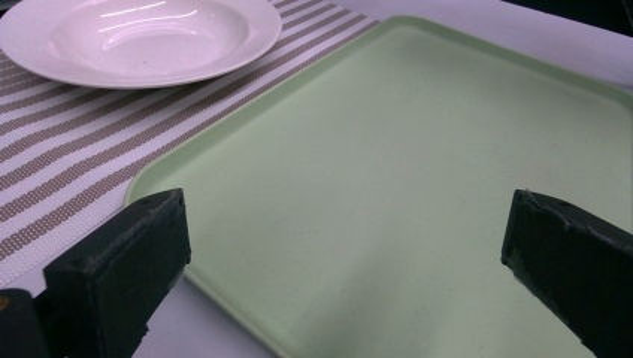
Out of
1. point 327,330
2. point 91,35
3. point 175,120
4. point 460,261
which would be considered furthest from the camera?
point 91,35

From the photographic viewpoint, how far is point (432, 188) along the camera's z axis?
8.57 inches

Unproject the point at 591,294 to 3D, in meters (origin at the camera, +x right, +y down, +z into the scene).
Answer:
(0.056, 0.024, 0.066)

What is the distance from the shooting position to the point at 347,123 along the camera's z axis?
0.834ft

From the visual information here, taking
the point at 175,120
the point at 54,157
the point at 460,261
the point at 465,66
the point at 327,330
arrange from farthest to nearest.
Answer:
the point at 465,66 > the point at 175,120 > the point at 54,157 > the point at 460,261 > the point at 327,330

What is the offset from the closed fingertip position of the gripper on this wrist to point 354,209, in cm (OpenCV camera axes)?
(1.4, 1.1, 8.6)

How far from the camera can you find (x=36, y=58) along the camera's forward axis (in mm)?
221

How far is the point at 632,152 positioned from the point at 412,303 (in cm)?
24.9

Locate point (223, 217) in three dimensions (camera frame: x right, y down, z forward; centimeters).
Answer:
(-5.4, 2.2, 18.6)

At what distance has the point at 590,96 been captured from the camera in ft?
1.046

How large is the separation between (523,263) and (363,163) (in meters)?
0.150

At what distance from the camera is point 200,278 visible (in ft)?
0.528

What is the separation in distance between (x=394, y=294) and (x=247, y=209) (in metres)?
0.095

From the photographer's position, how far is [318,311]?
157 mm

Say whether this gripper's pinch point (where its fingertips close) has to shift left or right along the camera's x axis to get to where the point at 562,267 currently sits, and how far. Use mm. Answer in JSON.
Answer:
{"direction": "right", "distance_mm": 45}

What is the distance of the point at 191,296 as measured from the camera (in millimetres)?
156

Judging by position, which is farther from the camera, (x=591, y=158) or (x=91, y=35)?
(x=91, y=35)

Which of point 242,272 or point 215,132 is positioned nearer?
point 242,272

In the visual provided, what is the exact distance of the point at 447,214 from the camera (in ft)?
0.672

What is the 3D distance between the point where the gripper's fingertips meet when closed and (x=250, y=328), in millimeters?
74

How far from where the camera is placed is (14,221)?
17.3cm

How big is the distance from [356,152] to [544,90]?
0.228 m

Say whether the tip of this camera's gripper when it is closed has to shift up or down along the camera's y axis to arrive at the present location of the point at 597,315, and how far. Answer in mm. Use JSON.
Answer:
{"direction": "down", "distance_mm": 20}

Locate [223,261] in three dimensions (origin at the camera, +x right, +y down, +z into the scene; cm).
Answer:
(-4.9, 4.3, 16.8)

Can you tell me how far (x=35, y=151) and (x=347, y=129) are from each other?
0.687 feet

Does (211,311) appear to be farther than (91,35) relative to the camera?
No

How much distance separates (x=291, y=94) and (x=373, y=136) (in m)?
0.078
